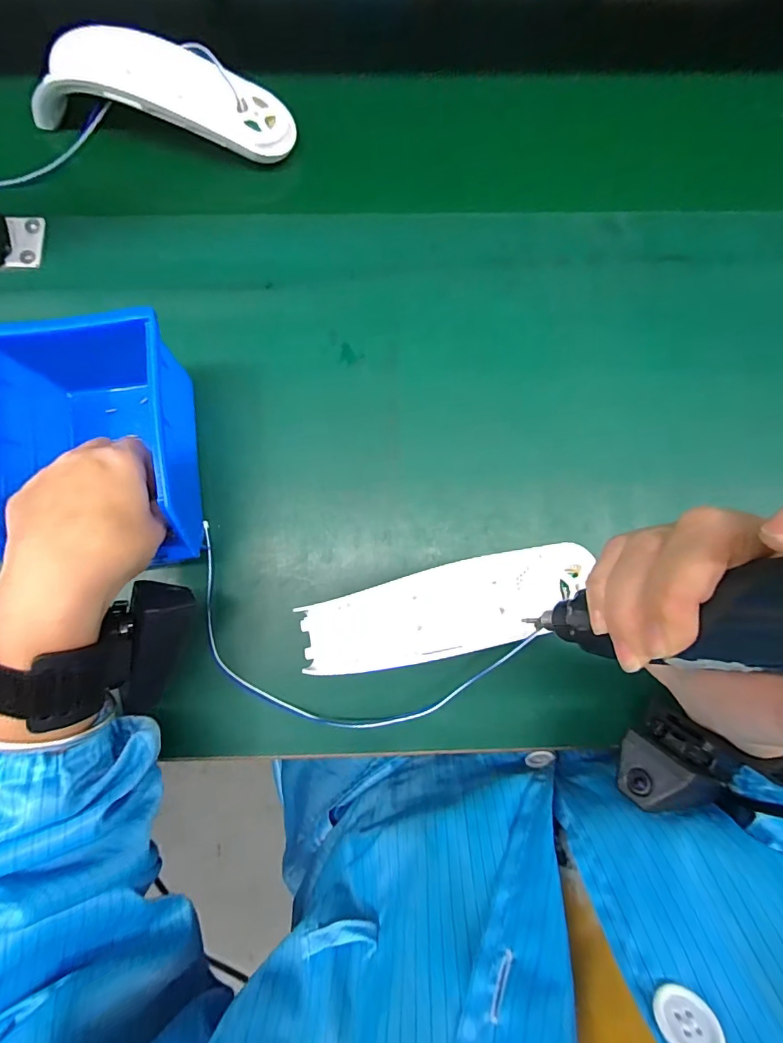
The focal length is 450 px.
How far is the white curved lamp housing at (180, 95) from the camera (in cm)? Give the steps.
Endpoints: (34, 90), (297, 130)
Actual size ≈ 19.9 cm
Apparent size = √((297 - 34)² + (130 - 90)²) = 266 px
Distance = focal length · actual size / apparent size = 450 · 19.9 / 266 = 33.7 cm
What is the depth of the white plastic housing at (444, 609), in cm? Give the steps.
Endpoints: (300, 628), (594, 564)
Actual size ≈ 19.1 cm
Apparent size = √((594 - 300)² + (628 - 564)²) = 301 px
Distance = focal length · actual size / apparent size = 450 · 19.1 / 301 = 28.6 cm
